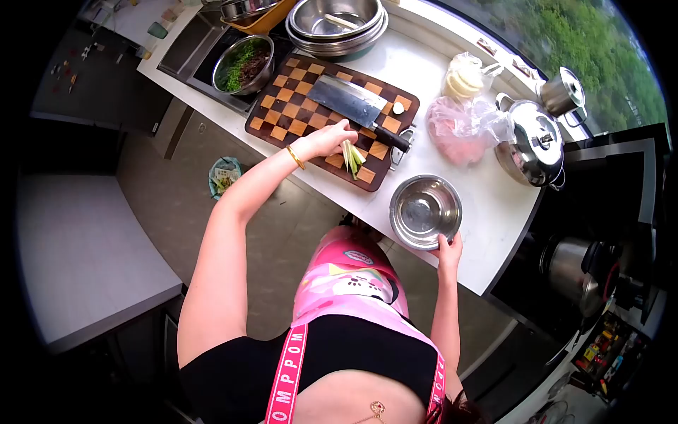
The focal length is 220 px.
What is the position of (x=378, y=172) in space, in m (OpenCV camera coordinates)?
(0.076, -0.081, 0.533)

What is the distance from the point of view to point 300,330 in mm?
222

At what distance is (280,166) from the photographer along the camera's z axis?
0.374 meters

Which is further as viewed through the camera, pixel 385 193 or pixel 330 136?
pixel 385 193

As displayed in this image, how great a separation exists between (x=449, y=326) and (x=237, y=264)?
0.413 m

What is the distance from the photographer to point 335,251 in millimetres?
672

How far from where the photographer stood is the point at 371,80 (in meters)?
0.518

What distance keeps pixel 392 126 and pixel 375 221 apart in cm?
24.8

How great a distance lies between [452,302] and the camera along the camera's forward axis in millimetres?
387

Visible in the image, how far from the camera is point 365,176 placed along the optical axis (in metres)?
0.531

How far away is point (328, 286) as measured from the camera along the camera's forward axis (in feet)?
1.526

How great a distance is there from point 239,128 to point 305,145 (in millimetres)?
340

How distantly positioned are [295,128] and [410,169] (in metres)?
0.324

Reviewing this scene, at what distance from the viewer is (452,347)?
33.7 centimetres

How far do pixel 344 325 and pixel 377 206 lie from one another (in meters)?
0.365

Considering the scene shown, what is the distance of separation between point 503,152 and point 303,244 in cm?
118.9

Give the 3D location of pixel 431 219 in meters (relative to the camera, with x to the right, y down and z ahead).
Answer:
(0.220, 0.037, 0.544)

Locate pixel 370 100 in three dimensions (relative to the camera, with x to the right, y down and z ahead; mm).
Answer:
(58, -270, 512)

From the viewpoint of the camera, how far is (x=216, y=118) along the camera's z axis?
1.970 feet
